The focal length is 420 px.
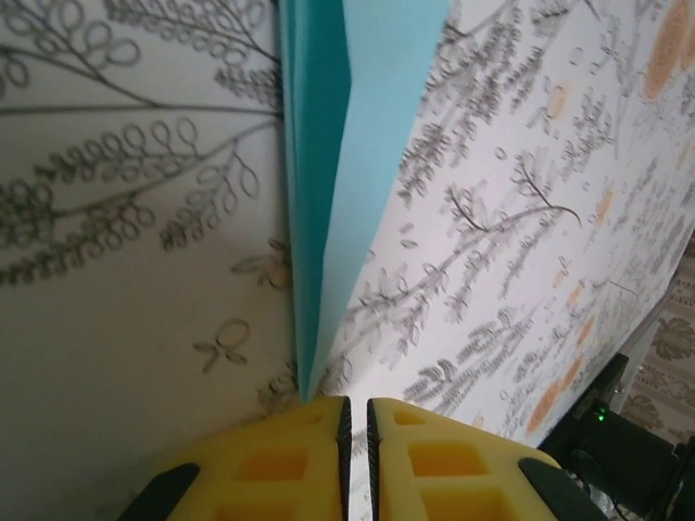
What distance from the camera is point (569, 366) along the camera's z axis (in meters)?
0.27

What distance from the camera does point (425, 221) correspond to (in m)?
0.10

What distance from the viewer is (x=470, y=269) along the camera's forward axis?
0.402ft

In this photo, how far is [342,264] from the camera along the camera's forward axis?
0.256 feet

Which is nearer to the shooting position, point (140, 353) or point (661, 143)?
point (140, 353)

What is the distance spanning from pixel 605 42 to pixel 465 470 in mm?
131

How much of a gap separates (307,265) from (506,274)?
0.09m

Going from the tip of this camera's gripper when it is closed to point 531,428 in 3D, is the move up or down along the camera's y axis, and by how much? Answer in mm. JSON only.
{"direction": "down", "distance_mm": 70}

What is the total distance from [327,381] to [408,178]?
0.05 metres

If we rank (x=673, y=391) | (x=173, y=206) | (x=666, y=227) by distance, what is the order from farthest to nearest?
(x=673, y=391) → (x=666, y=227) → (x=173, y=206)

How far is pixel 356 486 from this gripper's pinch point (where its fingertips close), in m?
0.04

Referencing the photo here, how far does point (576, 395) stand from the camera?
0.34m

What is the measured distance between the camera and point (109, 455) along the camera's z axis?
0.06 metres

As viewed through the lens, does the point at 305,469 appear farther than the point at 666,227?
No

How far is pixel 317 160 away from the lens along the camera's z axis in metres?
0.07

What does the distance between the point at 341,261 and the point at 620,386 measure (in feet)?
1.48

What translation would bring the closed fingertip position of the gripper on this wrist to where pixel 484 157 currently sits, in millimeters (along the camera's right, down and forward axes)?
(31, -60, 11)

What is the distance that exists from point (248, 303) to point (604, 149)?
0.16 metres

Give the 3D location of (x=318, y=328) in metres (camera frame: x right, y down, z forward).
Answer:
(-0.006, 0.013, 0.079)

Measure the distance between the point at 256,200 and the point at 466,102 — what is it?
0.177 ft

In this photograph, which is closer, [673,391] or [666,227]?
[666,227]

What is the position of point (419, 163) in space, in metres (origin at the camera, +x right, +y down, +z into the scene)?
(0.014, -0.020, 0.088)

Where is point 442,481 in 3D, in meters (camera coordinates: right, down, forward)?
(0.013, 0.032, 0.061)

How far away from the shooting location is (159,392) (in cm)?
6.5

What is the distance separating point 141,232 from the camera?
5.4 cm

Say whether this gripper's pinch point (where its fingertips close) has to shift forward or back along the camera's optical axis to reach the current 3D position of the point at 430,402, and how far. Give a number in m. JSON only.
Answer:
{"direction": "forward", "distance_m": 0.044}

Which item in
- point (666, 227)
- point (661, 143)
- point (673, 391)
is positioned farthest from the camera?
point (673, 391)
